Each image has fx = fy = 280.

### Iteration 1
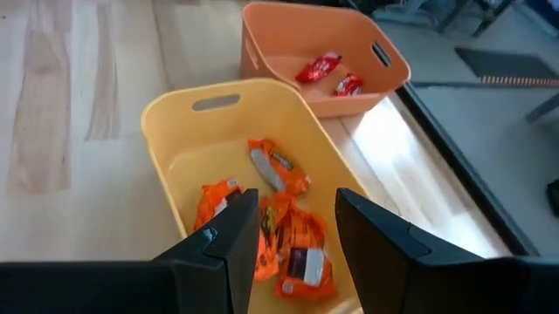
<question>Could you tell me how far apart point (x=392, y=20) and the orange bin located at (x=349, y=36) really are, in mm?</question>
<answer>2663mm</answer>
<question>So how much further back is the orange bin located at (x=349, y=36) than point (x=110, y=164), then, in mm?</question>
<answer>164mm</answer>
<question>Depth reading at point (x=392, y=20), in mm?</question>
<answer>2659mm</answer>

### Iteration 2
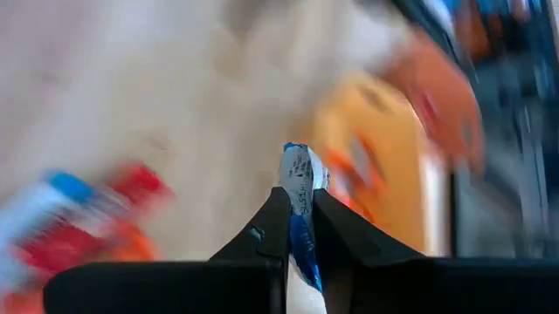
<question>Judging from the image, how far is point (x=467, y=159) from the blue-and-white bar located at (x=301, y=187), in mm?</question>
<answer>476mm</answer>
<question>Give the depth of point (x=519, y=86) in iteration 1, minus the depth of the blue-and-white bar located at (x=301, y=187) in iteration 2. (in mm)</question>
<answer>2560mm</answer>
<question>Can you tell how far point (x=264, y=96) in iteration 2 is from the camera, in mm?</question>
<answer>313mm</answer>
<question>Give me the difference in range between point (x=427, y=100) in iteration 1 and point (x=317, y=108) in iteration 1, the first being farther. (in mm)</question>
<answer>1728mm</answer>
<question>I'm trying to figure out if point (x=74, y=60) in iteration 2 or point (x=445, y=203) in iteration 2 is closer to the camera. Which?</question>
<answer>point (x=74, y=60) in iteration 2</answer>
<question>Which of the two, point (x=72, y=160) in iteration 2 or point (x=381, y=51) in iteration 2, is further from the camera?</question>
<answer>point (x=381, y=51) in iteration 2</answer>
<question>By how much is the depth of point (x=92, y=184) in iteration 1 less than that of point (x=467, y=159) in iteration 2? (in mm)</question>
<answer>219mm</answer>
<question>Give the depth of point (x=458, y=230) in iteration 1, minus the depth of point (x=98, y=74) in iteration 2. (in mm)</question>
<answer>125mm</answer>
